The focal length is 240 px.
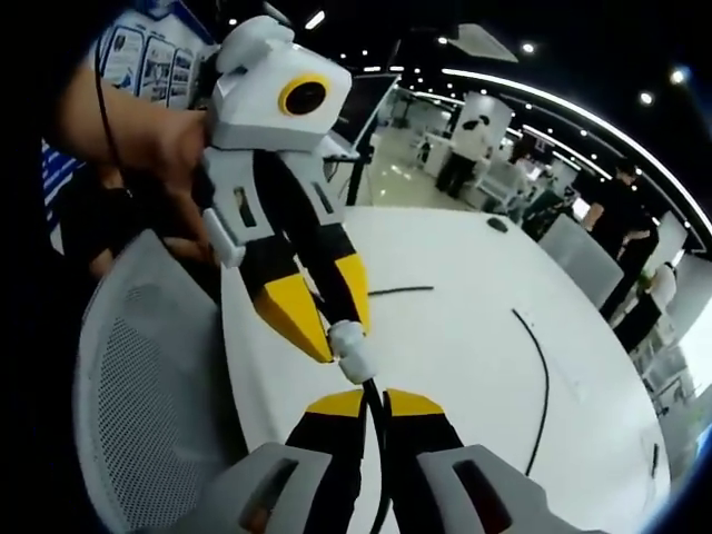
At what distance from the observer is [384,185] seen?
3118 mm

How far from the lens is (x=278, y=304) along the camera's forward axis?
9.6 cm

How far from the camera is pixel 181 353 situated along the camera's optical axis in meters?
0.204

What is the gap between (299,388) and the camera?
0.850ft

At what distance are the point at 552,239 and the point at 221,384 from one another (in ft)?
4.276

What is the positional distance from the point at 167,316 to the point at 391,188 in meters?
3.201

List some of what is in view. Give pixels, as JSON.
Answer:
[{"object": "thin black cable", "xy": [375, 406]}]

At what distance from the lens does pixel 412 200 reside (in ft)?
9.695

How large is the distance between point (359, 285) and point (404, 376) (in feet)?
0.753

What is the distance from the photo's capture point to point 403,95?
446.0 cm

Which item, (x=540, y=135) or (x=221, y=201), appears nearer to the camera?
(x=221, y=201)

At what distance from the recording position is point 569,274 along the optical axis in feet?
2.620

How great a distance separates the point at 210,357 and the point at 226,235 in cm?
24.7

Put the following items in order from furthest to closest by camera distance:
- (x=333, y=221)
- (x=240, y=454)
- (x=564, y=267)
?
(x=564, y=267), (x=240, y=454), (x=333, y=221)

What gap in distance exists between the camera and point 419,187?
343.7cm

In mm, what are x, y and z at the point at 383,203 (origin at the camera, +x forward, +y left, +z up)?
(2687, -198, 879)

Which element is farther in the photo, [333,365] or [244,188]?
[333,365]

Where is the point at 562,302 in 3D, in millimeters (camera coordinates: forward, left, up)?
(588, -659, -83)
